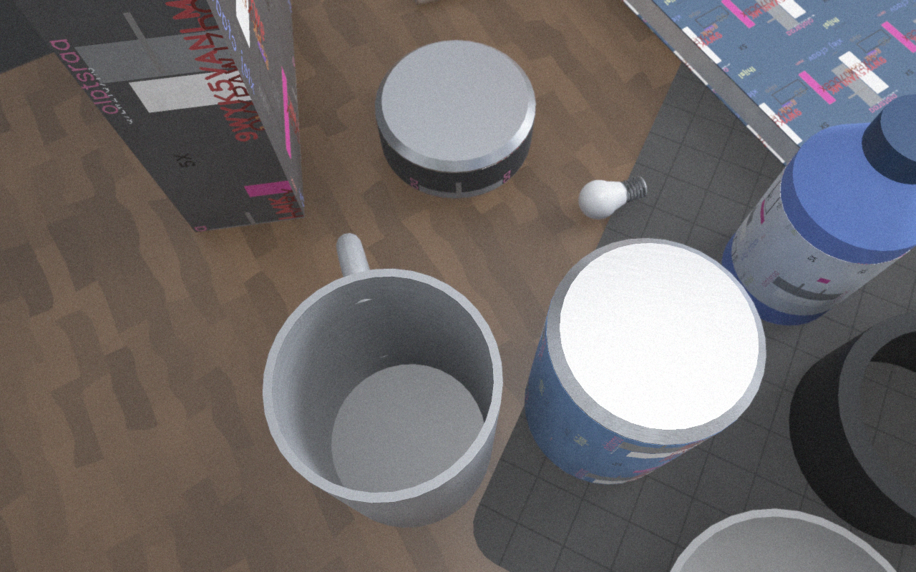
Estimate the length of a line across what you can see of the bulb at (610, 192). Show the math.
True size ≈ 3.7 cm
Edges: (580, 208), (641, 178)
Size in pixels = √((641 − 580)² + (208 − 178)²) = 68 px
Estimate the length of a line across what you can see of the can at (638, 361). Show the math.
True size ≈ 7.2 cm
Edges: (579, 261), (689, 449)
Size in pixels = √((689 − 579)² + (449 − 261)²) = 218 px
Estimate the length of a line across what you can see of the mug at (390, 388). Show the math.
True size ≈ 7.8 cm
Edges: (327, 492), (453, 288)
Size in pixels = √((453 − 327)² + (492 − 288)²) = 240 px
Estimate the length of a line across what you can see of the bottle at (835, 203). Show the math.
True size ≈ 5.9 cm
Edges: (797, 152), (884, 268)
Size in pixels = √((884 − 797)² + (268 − 152)²) = 145 px
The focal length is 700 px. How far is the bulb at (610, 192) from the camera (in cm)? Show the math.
Distance from the camera = focal length × true size ÷ size in pixels = 700 × 3.7 ÷ 68 = 38.1 cm
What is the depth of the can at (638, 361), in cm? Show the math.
Distance from the camera = focal length × true size ÷ size in pixels = 700 × 7.2 ÷ 218 = 23.1 cm
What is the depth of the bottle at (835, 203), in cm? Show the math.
Distance from the camera = focal length × true size ÷ size in pixels = 700 × 5.9 ÷ 145 = 28.5 cm
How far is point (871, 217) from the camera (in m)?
0.264
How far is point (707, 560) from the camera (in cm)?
29.2
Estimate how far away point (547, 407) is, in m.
0.267
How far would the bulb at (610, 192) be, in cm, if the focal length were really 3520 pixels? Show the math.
Distance from the camera = focal length × true size ÷ size in pixels = 3520 × 3.7 ÷ 68 = 191.5 cm
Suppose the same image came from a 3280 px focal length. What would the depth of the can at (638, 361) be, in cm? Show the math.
Distance from the camera = focal length × true size ÷ size in pixels = 3280 × 7.2 ÷ 218 = 108.3 cm
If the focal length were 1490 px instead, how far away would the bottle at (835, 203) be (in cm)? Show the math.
Distance from the camera = focal length × true size ÷ size in pixels = 1490 × 5.9 ÷ 145 = 60.6 cm
